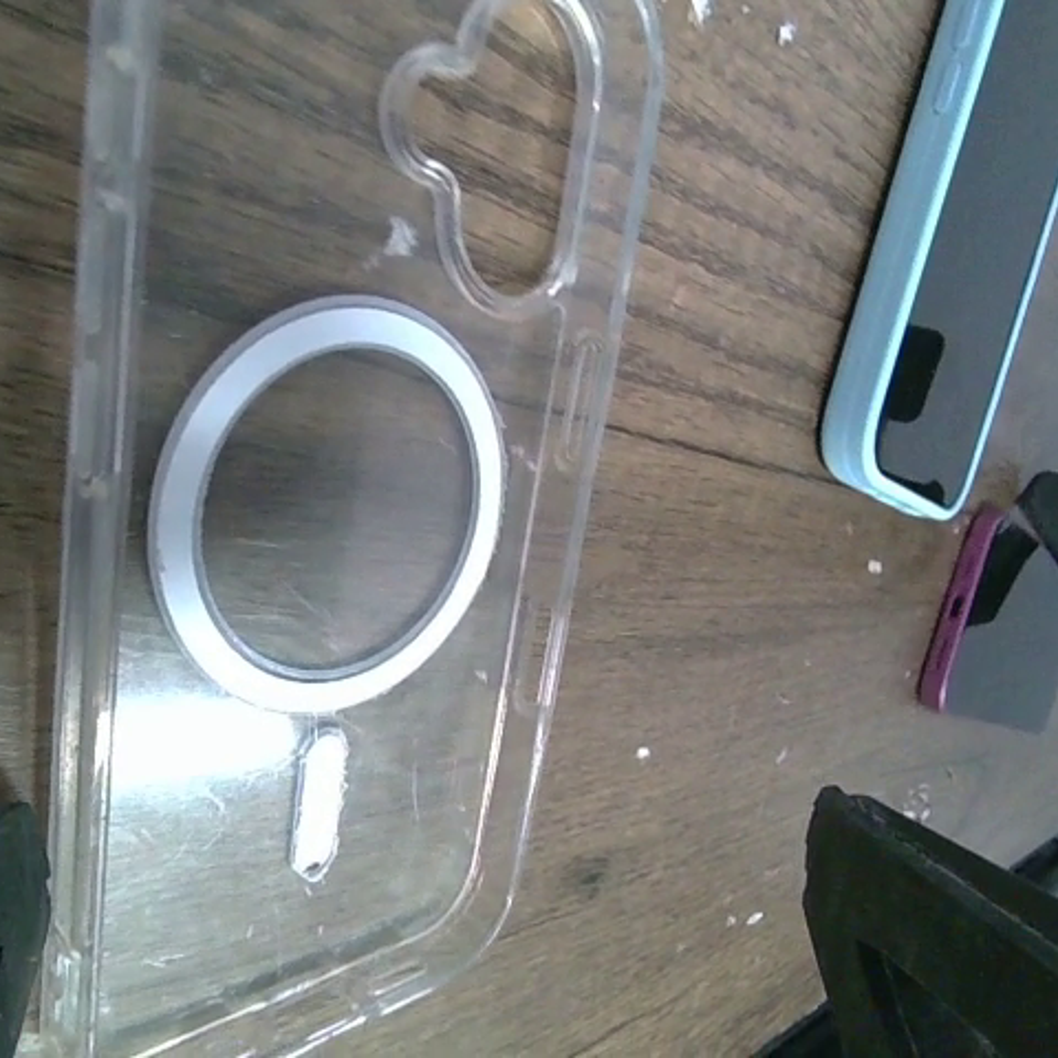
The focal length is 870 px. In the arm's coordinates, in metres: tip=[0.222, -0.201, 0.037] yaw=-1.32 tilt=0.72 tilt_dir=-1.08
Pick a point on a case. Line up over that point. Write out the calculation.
Case: pixel (256, 904)
Spot straight below the gripper: (276, 746)
Offset right in the image ~ -0.005 m
Offset up in the image ~ -0.023 m
Image right, in the arm's axes = (cos(yaw), sin(yaw)) = (cos(-1.32), sin(-1.32)) = (0.248, -0.969)
Image up, in the arm's axes = (-sin(yaw), cos(yaw)) = (0.969, 0.248)
Move = offset right * image right + offset up * image up = -0.005 * (0.248, -0.969) + (-0.023) * (0.969, 0.248) = (-0.024, -0.001) m
Goal = tip + move = (0.222, -0.201) + (-0.024, -0.001) = (0.198, -0.202) m
Length of the move = sqrt((-0.024)**2 + (-0.001)**2) = 0.024 m
Lined up to begin with (within 0.02 m)? 0.024 >= 0.02, so no
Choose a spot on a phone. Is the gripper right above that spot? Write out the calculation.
Phone: pixel (1010, 71)
Spot straight below the gripper: (276, 746)
Offset right in the image ~ 0.192 m
Offset up in the image ~ 0.106 m
Image right, in the arm's axes = (cos(yaw), sin(yaw)) = (cos(-1.32), sin(-1.32)) = (0.248, -0.969)
Image up, in the arm's axes = (-sin(yaw), cos(yaw)) = (0.969, 0.248)
Move = offset right * image right + offset up * image up = 0.192 * (0.248, -0.969) + 0.106 * (0.969, 0.248) = (0.150, -0.160) m
Goal = tip + move = (0.222, -0.201) + (0.150, -0.160) = (0.372, -0.361) m
Length of the move = sqrt(0.150**2 + (-0.160)**2) = 0.219 m
Lined up (within 0.02 m)? 0.219 >= 0.02, so no
